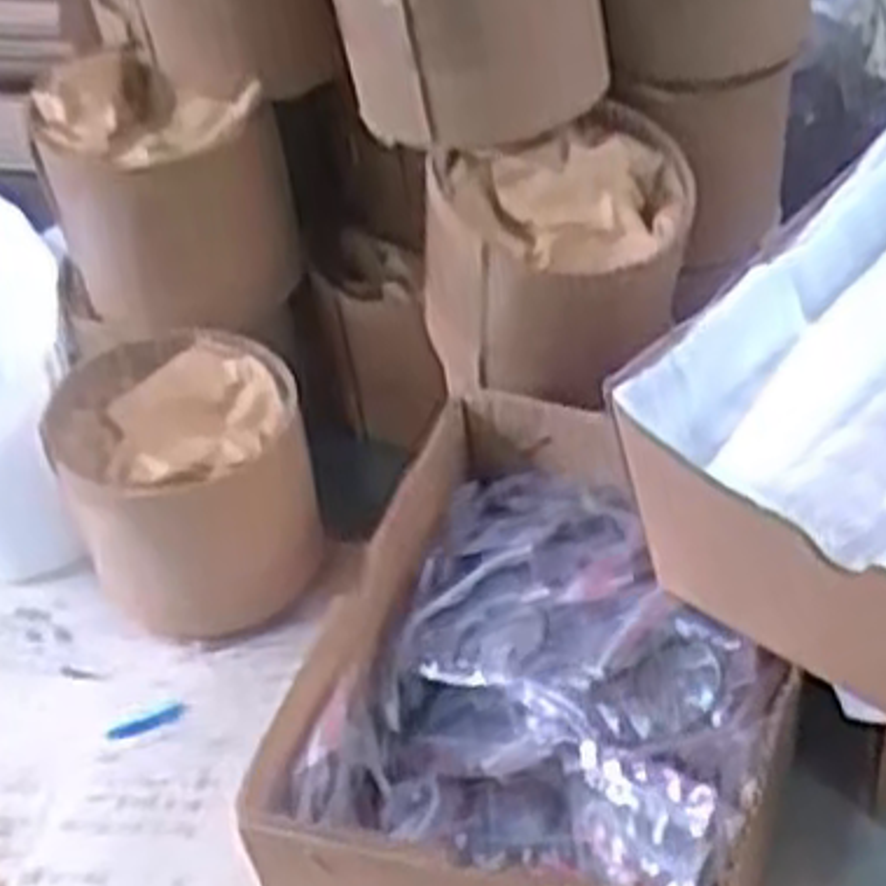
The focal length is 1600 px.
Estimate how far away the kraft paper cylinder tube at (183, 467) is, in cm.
64.3
